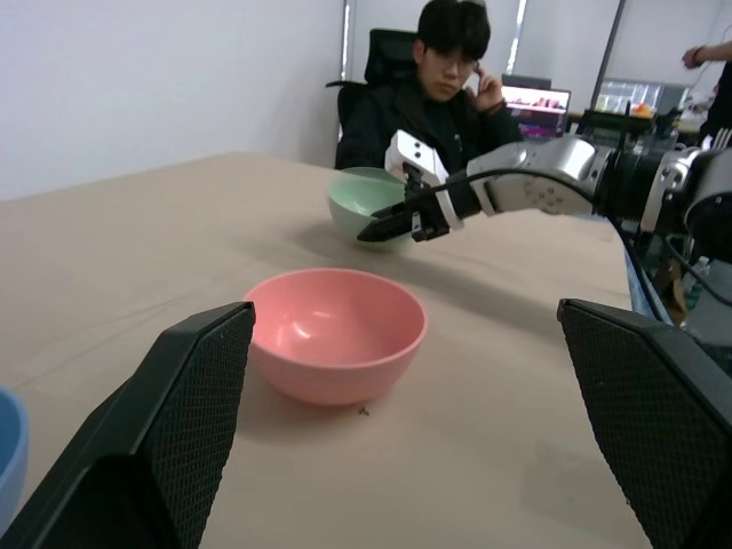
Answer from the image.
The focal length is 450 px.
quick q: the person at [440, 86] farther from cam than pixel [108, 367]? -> yes
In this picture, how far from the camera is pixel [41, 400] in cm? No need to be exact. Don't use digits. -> twenty-nine centimetres
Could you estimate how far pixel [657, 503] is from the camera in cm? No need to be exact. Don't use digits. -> seven centimetres
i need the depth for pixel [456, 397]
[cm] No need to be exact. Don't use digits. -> thirty-one centimetres
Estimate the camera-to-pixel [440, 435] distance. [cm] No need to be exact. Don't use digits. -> twenty-eight centimetres
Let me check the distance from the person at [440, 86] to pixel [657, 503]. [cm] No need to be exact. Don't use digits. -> one hundred ten centimetres
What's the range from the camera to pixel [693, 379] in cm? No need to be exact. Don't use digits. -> six centimetres
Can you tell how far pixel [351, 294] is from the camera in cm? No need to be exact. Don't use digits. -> thirty-seven centimetres
